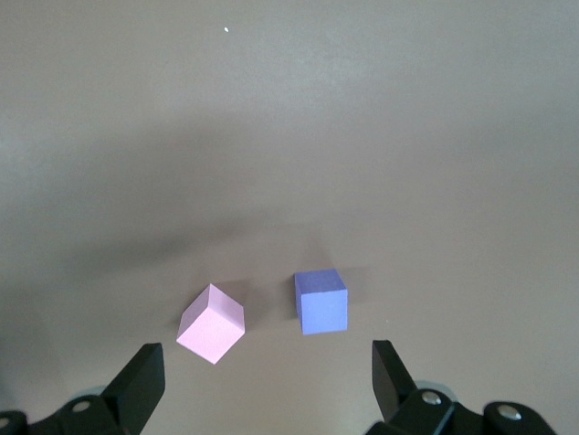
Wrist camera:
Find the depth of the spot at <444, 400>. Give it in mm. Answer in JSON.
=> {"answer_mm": 101}
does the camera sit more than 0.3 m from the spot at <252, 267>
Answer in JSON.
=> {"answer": true}
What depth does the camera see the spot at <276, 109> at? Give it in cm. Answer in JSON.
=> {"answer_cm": 42.6}
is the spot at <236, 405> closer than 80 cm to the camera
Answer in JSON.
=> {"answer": true}
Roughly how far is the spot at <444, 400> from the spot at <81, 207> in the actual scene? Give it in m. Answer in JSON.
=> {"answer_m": 0.449}
